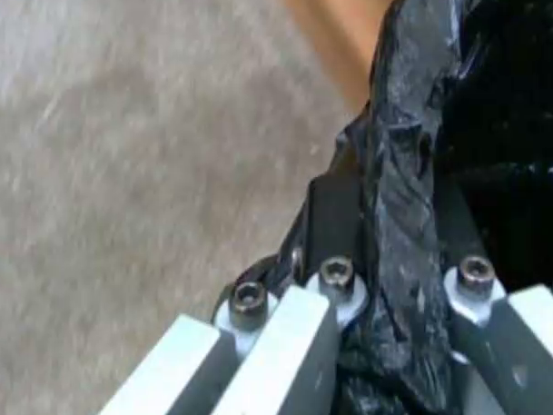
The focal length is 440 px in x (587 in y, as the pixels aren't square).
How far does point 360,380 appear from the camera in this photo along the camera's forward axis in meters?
0.09

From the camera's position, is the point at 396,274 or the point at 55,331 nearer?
the point at 396,274

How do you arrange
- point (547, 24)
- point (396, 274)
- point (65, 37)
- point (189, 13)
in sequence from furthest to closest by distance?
point (189, 13)
point (65, 37)
point (547, 24)
point (396, 274)

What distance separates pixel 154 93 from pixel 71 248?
137mm

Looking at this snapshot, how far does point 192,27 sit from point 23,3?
0.503ft

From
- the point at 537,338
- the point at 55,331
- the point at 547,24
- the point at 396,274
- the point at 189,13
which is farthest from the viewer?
the point at 189,13

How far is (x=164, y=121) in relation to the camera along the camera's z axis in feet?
1.43

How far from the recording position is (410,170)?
0.10 m

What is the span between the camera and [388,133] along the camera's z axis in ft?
0.34

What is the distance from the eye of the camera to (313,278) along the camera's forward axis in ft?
0.34

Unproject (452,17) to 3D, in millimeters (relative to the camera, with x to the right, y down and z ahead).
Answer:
(47, -38, 110)

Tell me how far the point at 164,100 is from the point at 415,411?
0.40 m

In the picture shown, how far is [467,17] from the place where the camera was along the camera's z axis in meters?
0.12

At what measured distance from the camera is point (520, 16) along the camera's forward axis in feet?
0.47

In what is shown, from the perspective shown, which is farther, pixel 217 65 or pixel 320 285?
pixel 217 65

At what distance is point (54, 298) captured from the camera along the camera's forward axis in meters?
0.35

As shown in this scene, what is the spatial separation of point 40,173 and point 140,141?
0.262 feet

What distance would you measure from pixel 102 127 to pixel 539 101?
1.178 feet

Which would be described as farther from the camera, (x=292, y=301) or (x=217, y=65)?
(x=217, y=65)

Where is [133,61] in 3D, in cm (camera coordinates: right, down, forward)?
(-13.9, -10.8, 45.0)

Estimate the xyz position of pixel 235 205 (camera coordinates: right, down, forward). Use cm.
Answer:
(-3.6, -0.2, 42.5)

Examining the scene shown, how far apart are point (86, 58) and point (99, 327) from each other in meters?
0.20

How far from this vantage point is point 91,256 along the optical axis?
0.37m
